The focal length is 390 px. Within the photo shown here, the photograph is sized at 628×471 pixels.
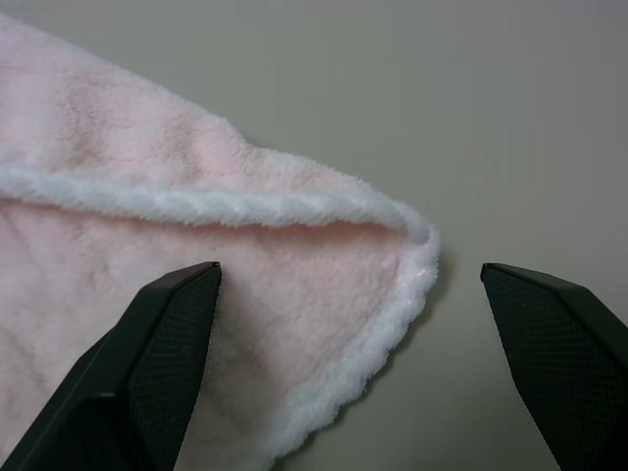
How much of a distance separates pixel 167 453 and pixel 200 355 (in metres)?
0.022

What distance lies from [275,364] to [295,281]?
2.2 centimetres

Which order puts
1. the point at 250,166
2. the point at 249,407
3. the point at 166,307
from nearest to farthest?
1. the point at 166,307
2. the point at 249,407
3. the point at 250,166

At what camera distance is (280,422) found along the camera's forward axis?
0.293 feet

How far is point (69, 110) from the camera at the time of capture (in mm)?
110

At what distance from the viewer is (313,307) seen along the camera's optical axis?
0.334 feet

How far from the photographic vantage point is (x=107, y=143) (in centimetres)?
11.0

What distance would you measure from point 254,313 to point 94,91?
0.083 metres

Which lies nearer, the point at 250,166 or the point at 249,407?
the point at 249,407

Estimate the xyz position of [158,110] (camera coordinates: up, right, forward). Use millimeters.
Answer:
(38, -45, 116)

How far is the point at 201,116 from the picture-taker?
11.8 cm

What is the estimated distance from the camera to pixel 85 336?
0.295 ft

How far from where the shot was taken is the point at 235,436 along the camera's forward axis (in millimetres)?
87

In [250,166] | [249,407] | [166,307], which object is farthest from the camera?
[250,166]

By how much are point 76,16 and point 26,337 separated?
0.112m

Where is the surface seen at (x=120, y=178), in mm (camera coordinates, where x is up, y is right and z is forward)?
(15, -51, 104)

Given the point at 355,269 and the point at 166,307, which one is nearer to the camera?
the point at 166,307

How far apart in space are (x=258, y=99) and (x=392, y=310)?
8.4cm

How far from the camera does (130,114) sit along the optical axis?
115 mm

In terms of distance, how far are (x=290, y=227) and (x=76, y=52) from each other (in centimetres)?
8.9

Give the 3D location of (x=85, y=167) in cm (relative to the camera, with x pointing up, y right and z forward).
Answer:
(1.8, -6.0, 10.3)

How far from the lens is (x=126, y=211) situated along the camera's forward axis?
0.098 metres
